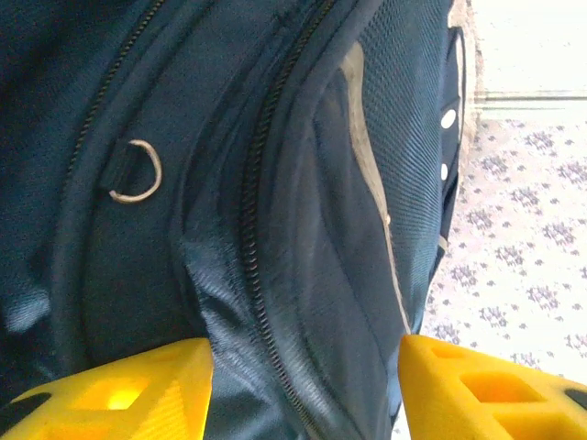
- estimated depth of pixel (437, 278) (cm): 72
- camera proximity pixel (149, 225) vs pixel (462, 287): pixel (149, 225)
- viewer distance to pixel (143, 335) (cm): 9
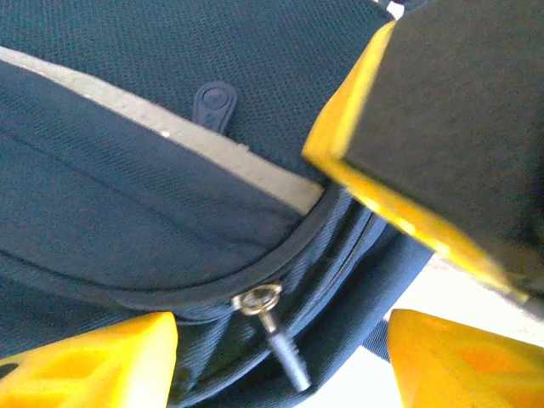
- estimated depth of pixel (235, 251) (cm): 10
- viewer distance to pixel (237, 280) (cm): 9
